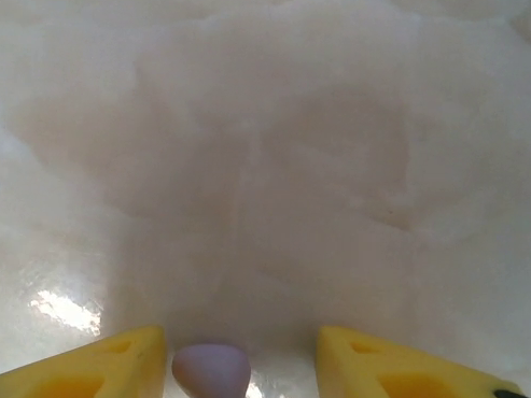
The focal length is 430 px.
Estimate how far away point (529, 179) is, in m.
0.086
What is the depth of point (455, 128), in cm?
8.5
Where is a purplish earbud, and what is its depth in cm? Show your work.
Pixel: (211, 369)
Edge pixels: (183, 391), (246, 391)
Span in pixels = 246 - 183 = 63 px
Real span ≈ 1.3 cm
Distance from the camera = focal length * real span / span in pixels = 430 * 1.3 / 63 = 8.9 cm
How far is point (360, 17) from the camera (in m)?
0.082
